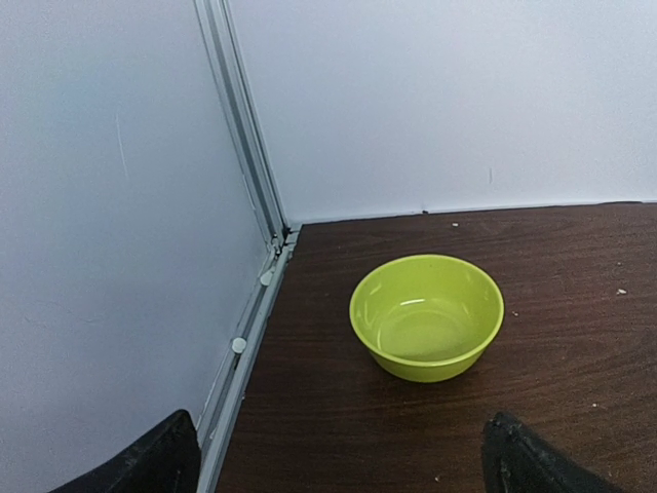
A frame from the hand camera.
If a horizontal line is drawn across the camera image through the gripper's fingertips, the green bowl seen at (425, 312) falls above it.
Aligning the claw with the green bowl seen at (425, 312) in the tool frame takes 72 mm right and 73 mm down.
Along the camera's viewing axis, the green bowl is 284 mm out.
